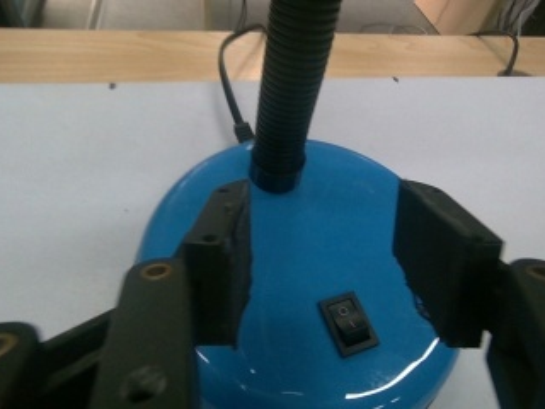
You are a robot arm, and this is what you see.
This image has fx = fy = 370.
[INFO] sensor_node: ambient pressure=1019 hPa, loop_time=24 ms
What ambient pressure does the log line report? 1019 hPa
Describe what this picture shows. A black gripper is positioned over a round blue base with a power switch and a ribbed black neck, resting on a white surface.
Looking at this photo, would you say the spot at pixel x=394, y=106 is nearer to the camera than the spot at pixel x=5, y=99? Nope
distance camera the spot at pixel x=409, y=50 The camera is 342 mm from the spot at pixel x=409, y=50.
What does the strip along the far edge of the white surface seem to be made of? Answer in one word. Wood
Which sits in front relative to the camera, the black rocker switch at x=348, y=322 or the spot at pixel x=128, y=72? The black rocker switch at x=348, y=322 sits closer.
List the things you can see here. Blue lamp-like base, rocker switch, ribbed black neck, cables, gripper fingers
